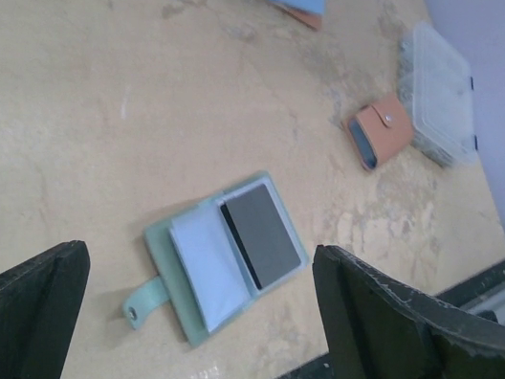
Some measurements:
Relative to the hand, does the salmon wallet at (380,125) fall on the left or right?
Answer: Right
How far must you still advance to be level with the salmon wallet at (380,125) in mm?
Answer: 323 millimeters
